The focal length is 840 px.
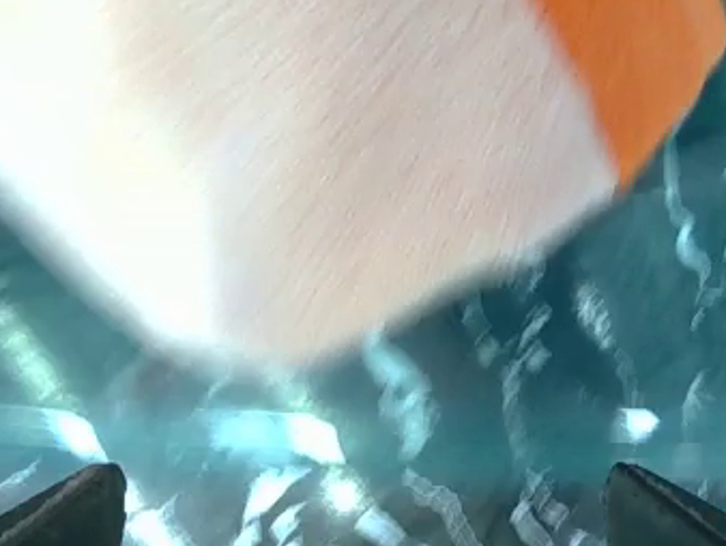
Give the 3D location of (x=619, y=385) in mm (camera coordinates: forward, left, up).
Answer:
(241, -75, -33)

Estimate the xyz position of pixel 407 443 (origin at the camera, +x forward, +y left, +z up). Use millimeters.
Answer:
(259, -14, -53)

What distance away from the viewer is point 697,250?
22.3cm

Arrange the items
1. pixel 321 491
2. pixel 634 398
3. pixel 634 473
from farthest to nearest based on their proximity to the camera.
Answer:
pixel 321 491, pixel 634 398, pixel 634 473

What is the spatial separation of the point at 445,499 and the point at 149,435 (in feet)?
0.324

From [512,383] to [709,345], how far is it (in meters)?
0.056

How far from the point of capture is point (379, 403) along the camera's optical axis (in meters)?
0.255

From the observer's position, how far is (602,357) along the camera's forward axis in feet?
0.783

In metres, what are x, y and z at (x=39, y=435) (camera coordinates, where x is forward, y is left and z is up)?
(0.277, 0.108, -0.054)

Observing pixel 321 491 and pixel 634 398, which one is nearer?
pixel 634 398

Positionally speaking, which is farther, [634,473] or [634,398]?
[634,398]

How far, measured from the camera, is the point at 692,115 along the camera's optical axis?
0.691 ft

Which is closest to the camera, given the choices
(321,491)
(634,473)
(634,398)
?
(634,473)

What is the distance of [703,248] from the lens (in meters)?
0.223

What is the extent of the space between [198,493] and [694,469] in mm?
160

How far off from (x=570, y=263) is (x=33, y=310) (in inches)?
6.30

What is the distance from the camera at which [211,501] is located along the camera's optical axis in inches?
10.95

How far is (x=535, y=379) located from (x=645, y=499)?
0.120 metres

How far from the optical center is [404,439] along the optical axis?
25.8cm

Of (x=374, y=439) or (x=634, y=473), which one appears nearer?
(x=634, y=473)

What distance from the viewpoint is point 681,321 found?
231 mm

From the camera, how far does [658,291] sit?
9.01 inches

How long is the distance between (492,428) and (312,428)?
2.21 inches
